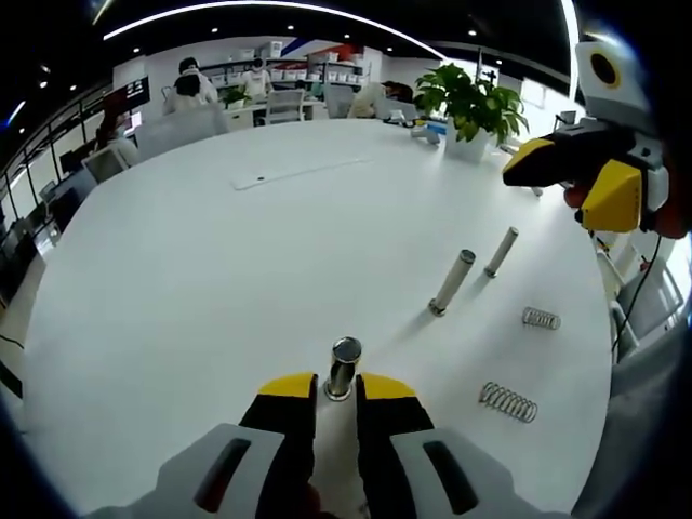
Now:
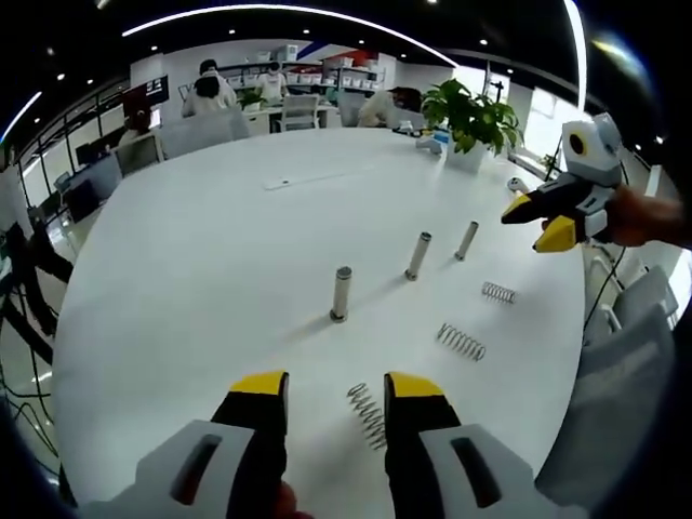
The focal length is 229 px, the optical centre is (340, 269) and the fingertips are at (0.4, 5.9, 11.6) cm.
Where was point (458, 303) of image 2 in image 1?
[498, 340]
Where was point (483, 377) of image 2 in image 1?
[530, 440]
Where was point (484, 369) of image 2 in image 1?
[534, 431]
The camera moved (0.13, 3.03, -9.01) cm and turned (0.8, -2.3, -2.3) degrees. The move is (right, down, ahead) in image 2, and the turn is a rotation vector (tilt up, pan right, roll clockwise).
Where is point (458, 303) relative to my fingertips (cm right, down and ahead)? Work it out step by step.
In image 1: (498, 340)
Lens distortion: too large to triangulate
Depth by eye ~ 23.4 cm
Right of the camera ~ 13.6 cm
Down from the camera ~ 3.9 cm
Offset = (right, down, depth) - fingertips = (13.6, 3.9, 23.4) - (0.4, 5.9, 11.6) = (13.2, -2.0, 11.8) cm
Between the fingers? no
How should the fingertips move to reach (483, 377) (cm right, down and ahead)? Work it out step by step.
In image 1: (530, 440)
Lens distortion: too large to triangulate
Depth by eye ~ 16.7 cm
Right of the camera ~ 13.6 cm
Down from the camera ~ 10.3 cm
Offset = (right, down, depth) - fingertips = (13.6, 10.3, 16.7) - (0.4, 5.9, 11.6) = (13.2, 4.4, 5.1) cm
Between the fingers? no
